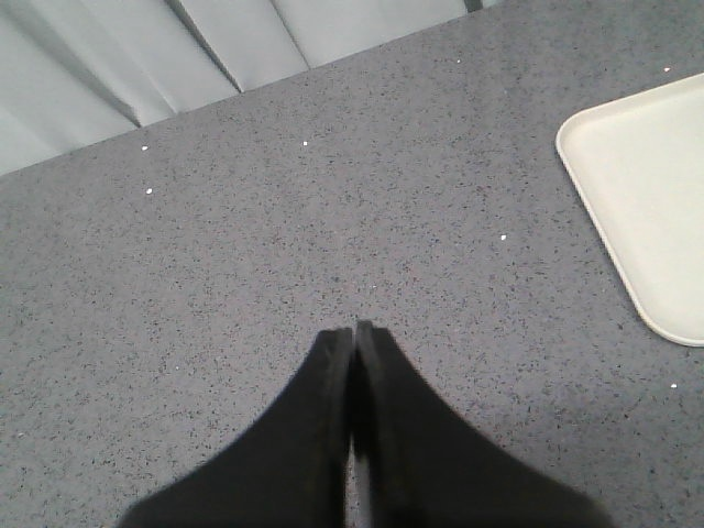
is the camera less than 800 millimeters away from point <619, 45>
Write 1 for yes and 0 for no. 1
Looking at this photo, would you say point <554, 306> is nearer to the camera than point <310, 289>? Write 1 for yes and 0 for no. 1
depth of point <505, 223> 446 millimeters
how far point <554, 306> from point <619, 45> 282 millimeters
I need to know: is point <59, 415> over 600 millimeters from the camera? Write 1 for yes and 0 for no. 0
